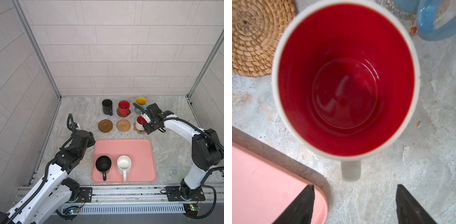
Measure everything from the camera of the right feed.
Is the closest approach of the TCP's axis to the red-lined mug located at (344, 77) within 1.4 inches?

no

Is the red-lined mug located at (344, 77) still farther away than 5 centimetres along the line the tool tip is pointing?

yes

